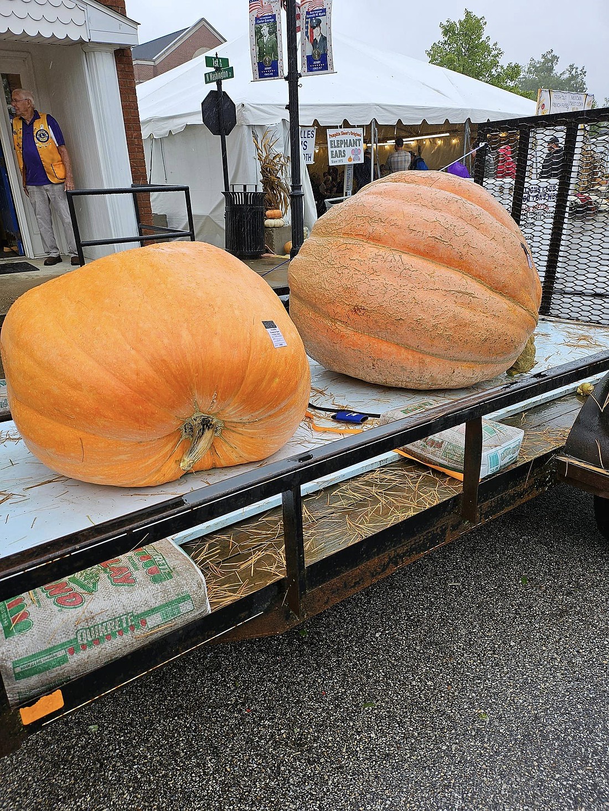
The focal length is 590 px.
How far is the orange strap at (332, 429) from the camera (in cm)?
242.8
